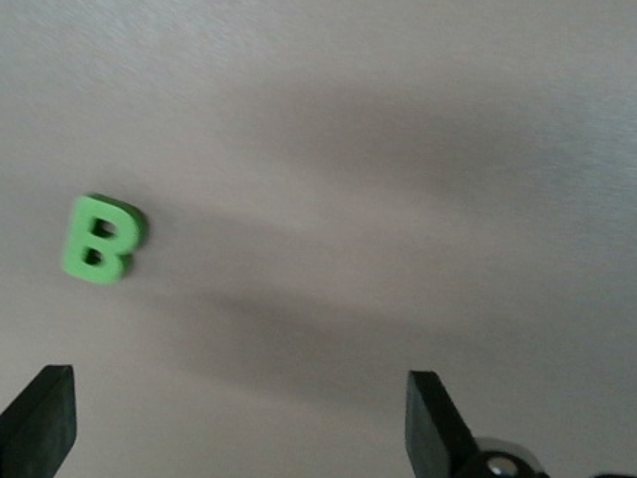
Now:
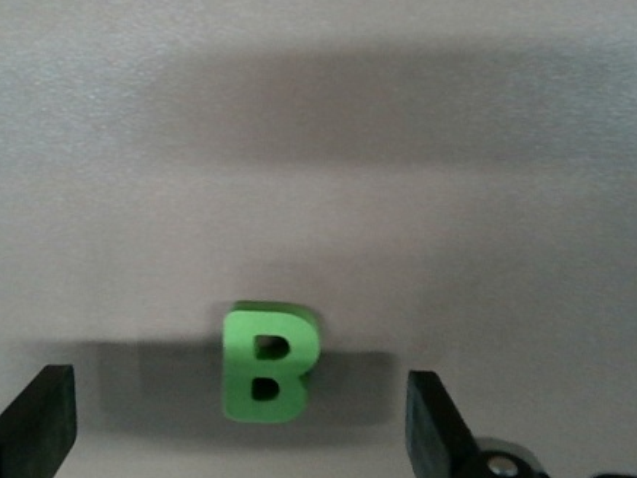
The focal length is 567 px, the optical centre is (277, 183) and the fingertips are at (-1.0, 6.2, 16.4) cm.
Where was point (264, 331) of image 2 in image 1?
[101, 216]
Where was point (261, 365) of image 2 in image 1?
[92, 238]
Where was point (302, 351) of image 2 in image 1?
[124, 238]
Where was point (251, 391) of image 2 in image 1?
[82, 255]
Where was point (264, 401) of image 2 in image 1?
[90, 265]
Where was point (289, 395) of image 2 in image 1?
[108, 266]
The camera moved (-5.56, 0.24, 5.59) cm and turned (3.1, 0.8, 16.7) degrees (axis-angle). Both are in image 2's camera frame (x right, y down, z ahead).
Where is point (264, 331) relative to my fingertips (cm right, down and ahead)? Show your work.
Match in image 1: (101, 216)
Lens distortion: small
Corrected for the turn = (101, 216) rotated by (-3.1, -0.8, -16.7) degrees = (113, 298)
Shift in x = 113 - 264 = -151 px
Pixels from centre = 113 - 277 = -164 px
Depth = (focal length * move right - pixels from centre * move ahead) / shift = (567 * (-5.56) - (-164) * 5.59) / (-151) = (-3152.52 - (-916.76)) / (-151) = -2235.76 / (-151) = 14.8 cm
Right of the camera = (x - centre x) * depth / focal length = (264 - 277) * 14.8 / 567 = -0.3 cm
Down from the camera = (y - centre y) * depth / focal length = (331 - 183) * 14.8 / 567 = 3.9 cm
From the fingertips = (right, down, depth) - fingertips = (-0.3, 3.9, 14.8) - (-1.0, 6.2, 16.4) = (0.7, -2.3, -1.6) cm
If I closed now, would that point be between the fingertips? no
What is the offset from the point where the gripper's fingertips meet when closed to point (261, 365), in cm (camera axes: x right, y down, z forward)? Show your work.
Match in image 1: (92, 238)
Lens distortion: small
Corrected for the turn = (92, 238) rotated by (-3.1, -0.8, -16.7) degrees = (110, 322)
Shift in x = 110 - 261 = -151 px
Pixels from centre = 110 - 277 = -167 px
Depth = (focal length * move right - pixels from centre * move ahead) / shift = (567 * (-5.56) - (-167) * 5.59) / (-151) = (-3152.52 - (-933.53)) / (-151) = -2218.99 / (-151) = 14.7 cm
Right of the camera = (x - centre x) * depth / focal length = (261 - 277) * 14.7 / 567 = -0.4 cm
Down from the camera = (y - centre y) * depth / focal length = (365 - 183) * 14.7 / 567 = 4.7 cm
From the fingertips = (right, down, depth) - fingertips = (-0.4, 4.7, 14.7) - (-1.0, 6.2, 16.4) = (0.6, -1.5, -1.7) cm
If I closed now, would that point be between the fingertips? maybe
